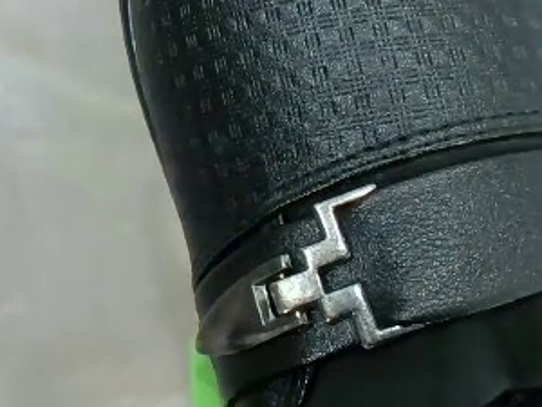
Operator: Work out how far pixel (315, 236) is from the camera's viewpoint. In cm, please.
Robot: 9.8 centimetres or so.
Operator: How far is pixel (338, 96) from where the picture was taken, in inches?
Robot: 3.9 inches from the camera.
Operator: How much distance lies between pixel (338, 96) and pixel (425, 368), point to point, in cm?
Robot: Estimated: 4.3 centimetres.
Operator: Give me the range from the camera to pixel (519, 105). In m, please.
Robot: I'd estimate 0.099 metres.
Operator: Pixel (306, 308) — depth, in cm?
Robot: About 9.6 centimetres.
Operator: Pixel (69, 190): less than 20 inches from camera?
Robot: yes
